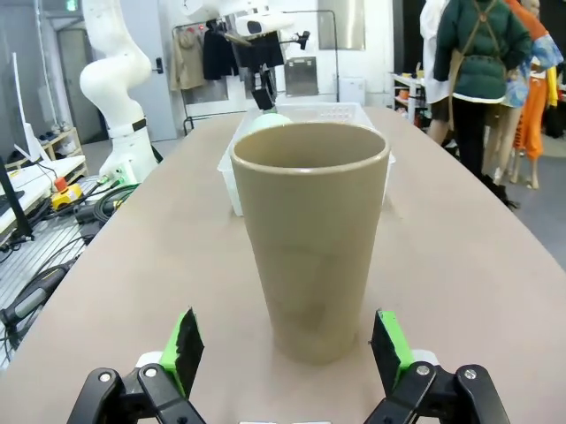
The width across the tan cup works out to sixty-eight millimetres.
Along the camera's viewing axis, the tan cup is one hundred thirty-one millimetres out.
